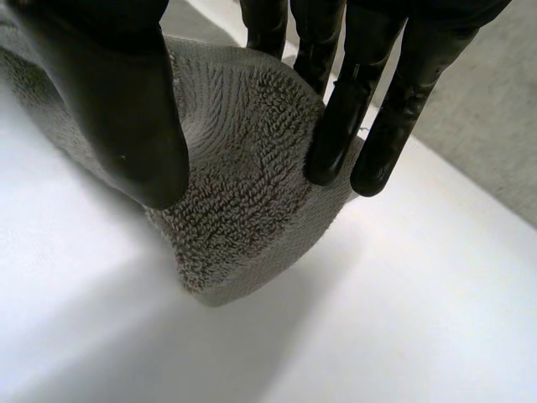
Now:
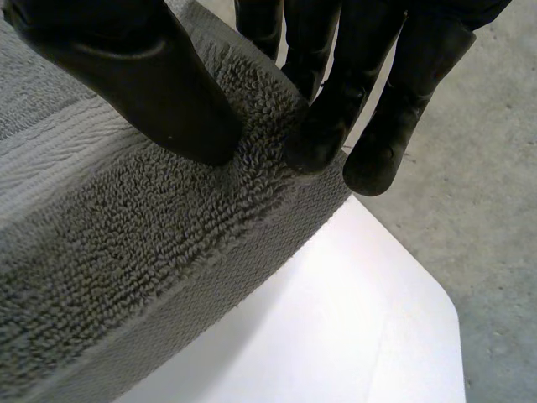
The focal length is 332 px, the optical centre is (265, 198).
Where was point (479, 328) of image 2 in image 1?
out of view
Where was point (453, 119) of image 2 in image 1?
out of view
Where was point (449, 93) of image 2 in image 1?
out of view
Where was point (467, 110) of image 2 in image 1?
out of view
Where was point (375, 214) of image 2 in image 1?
[523, 216]
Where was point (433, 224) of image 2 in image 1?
out of view
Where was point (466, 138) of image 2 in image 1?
out of view
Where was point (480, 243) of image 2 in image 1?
out of view
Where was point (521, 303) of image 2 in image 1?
out of view
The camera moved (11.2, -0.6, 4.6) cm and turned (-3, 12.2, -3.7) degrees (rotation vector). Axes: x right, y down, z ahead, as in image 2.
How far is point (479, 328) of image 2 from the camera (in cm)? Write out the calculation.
In image 1: out of view, so can't triangulate
Depth by eye ≈ 56.4 cm
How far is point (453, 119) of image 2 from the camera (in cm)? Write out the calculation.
In image 1: out of view, so can't triangulate
Depth by eye ≈ 48.7 cm
